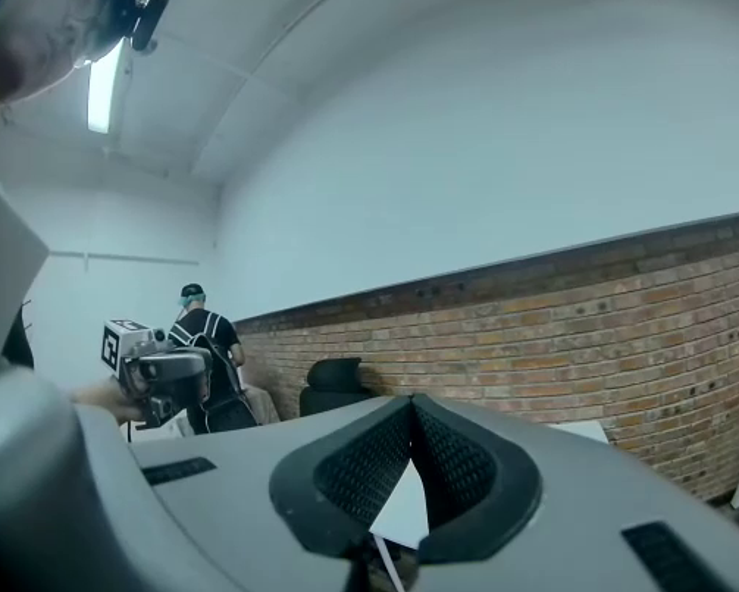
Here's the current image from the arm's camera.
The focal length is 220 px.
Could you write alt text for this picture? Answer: A wide-angle view past a gripper's dark textured jaws into a room with a white wall above brickwork.
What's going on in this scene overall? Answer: A camera looks out over a gripper with dark, textured jaws into a bright room with white upper walls and brick below. Off to the left, someone in a dark top and cap is turned away, and a hand nearer the camera is by a device with a black-and-white square marker on it.
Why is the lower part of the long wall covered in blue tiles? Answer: It isn't tiled in blue; the lower part of that wall is brown and reddish brick.
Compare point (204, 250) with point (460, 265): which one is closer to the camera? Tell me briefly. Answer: The nearer one is point (460, 265).
